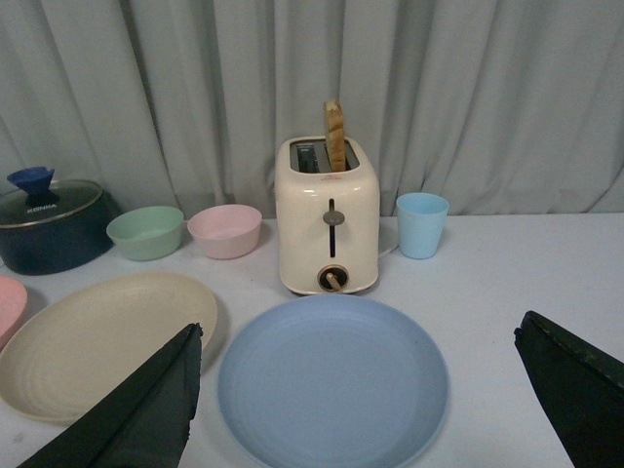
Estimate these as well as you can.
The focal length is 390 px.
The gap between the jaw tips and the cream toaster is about 35.2 cm.
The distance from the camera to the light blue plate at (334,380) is 39.9 cm.
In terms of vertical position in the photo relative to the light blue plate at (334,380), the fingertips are further up.
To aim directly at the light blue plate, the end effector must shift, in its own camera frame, down.
